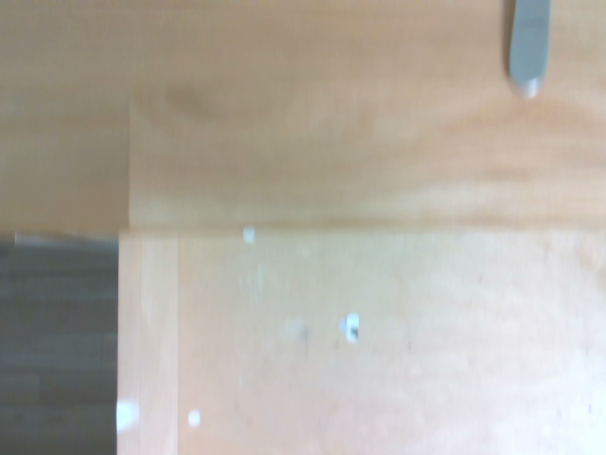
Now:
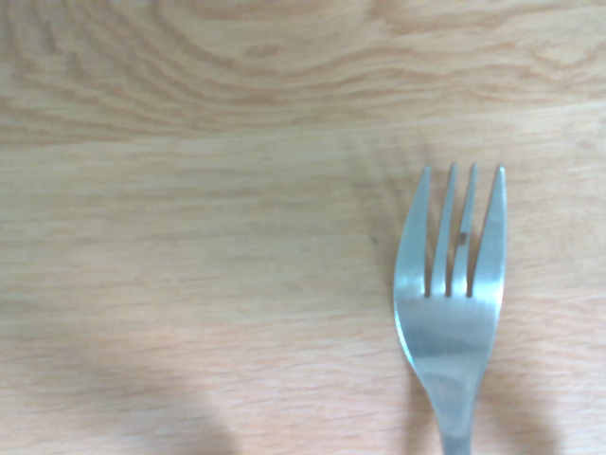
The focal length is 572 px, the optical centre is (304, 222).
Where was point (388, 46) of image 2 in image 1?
out of view
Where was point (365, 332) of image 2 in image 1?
out of view
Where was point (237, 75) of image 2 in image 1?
out of view
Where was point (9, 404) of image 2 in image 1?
out of view
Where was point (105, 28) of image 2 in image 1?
out of view
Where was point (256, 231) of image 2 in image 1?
out of view
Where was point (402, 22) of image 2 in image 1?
out of view
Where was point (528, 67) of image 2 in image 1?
out of view
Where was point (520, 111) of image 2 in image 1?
out of view
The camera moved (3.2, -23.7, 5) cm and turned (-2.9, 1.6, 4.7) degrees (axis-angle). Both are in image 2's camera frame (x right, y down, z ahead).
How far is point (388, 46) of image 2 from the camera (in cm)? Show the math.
Match in image 1: out of view, so can't triangulate
Depth by eye ≈ 15.5 cm
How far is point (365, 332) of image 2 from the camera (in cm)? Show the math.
Match in image 1: out of view, so can't triangulate
Depth by eye ≈ 15.6 cm
